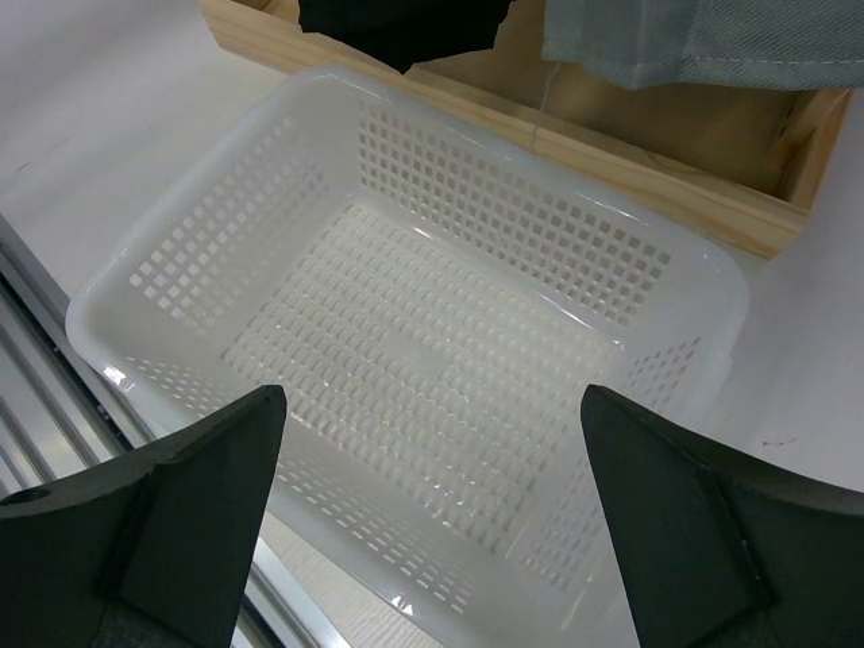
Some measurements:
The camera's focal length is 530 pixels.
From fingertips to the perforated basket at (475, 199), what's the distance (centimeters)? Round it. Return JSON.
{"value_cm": 27}
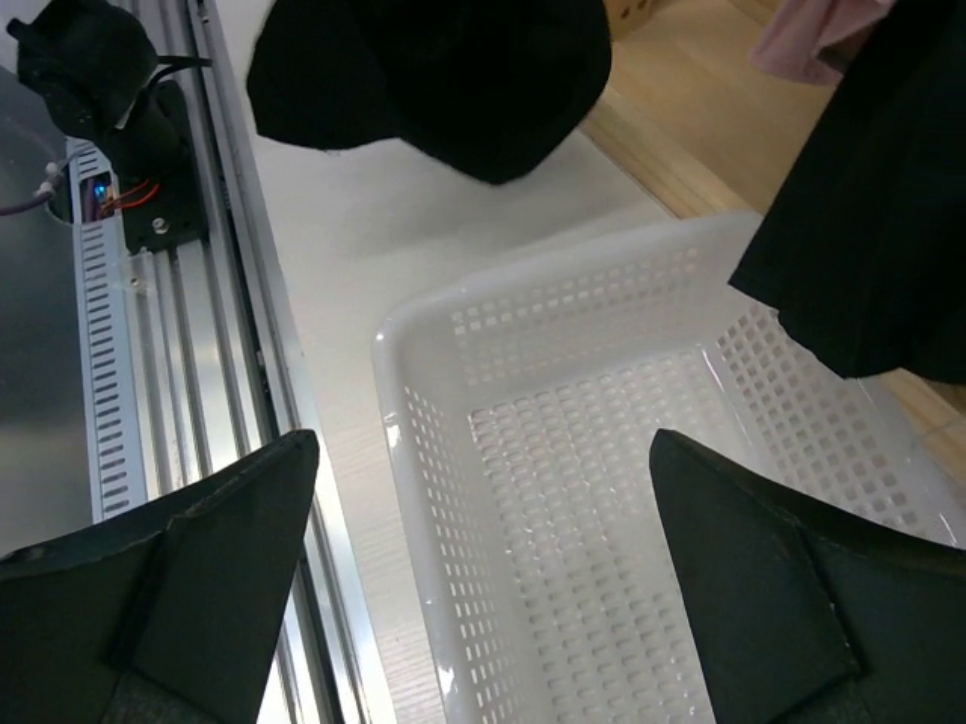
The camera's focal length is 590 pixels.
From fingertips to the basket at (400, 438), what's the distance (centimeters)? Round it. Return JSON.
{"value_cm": 18}
